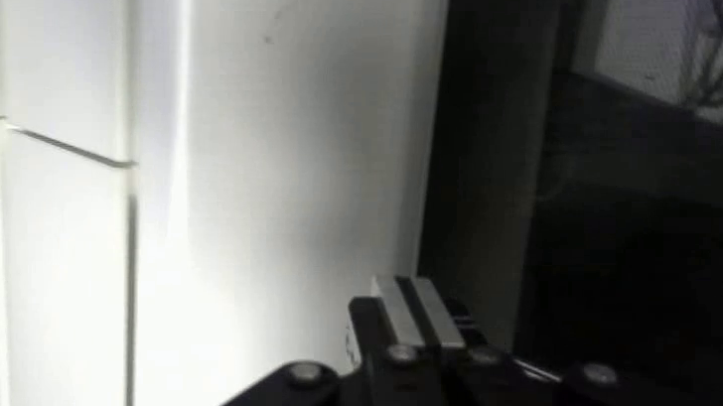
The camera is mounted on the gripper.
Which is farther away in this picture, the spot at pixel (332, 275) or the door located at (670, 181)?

The spot at pixel (332, 275) lies farther out.

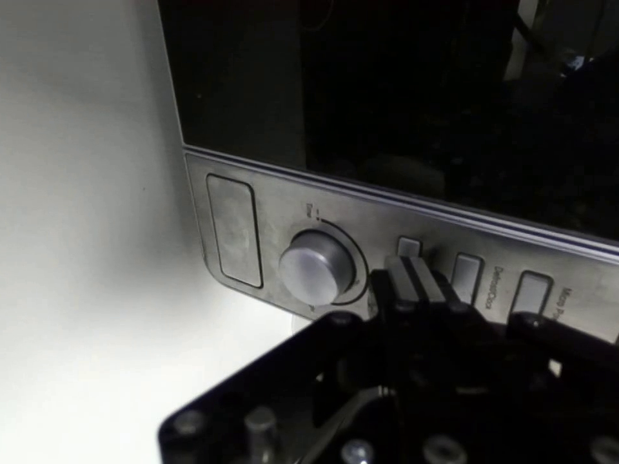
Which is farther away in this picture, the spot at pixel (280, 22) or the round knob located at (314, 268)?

The round knob located at (314, 268) lies farther out.

